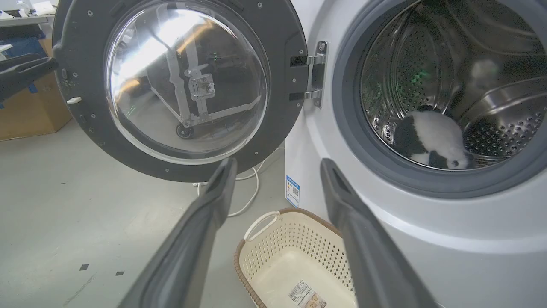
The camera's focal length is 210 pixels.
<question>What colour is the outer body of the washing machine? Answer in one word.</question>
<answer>White</answer>
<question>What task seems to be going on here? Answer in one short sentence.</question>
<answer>A robot seems to be moving laundry between a washing machine and a basket.</answer>
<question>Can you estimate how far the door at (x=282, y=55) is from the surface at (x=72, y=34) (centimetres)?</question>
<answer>35.1 cm</answer>
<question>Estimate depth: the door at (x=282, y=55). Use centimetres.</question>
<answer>40.7 cm</answer>
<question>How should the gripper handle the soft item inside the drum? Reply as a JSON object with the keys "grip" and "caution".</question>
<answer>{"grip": "Close the fingers gently around the soft body and lift it out through the round opening", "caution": "Avoid bumping the rim or the open door"}</answer>
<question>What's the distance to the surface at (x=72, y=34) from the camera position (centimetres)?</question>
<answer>31.4 cm</answer>
